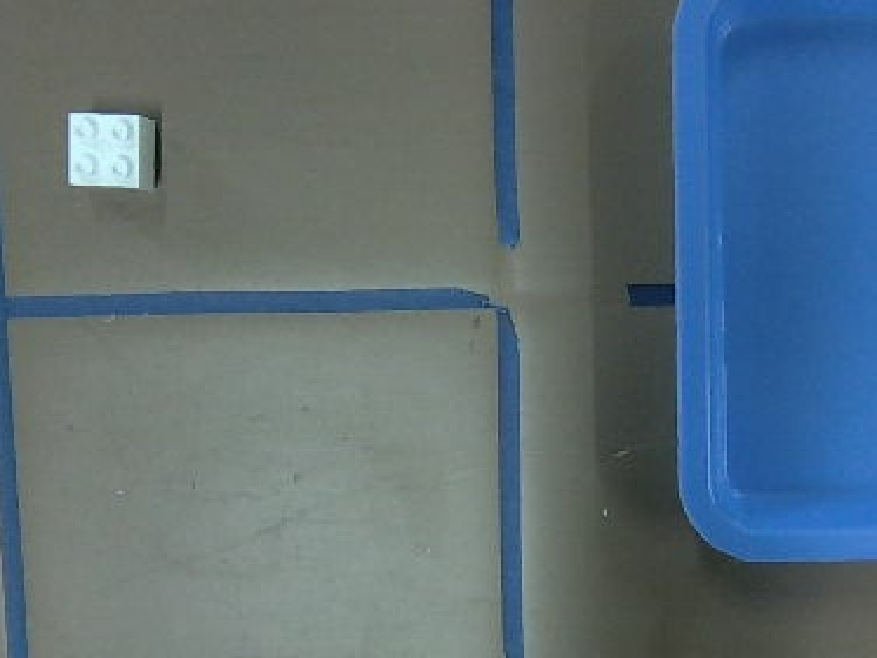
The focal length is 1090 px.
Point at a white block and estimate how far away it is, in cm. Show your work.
Position in the image: (109, 146)
Opposite edges: (70, 149), (154, 153)
Span in the image = sqrt((154 - 70)^2 + (153 - 149)^2) = 84 px
Actual span ≈ 3.6 cm
Depth = focal length * actual span / span in the image = 1090 * 3.6 / 84 = 46.7 cm
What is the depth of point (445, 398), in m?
0.514
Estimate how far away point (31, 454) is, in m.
0.521
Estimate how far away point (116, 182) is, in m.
0.488
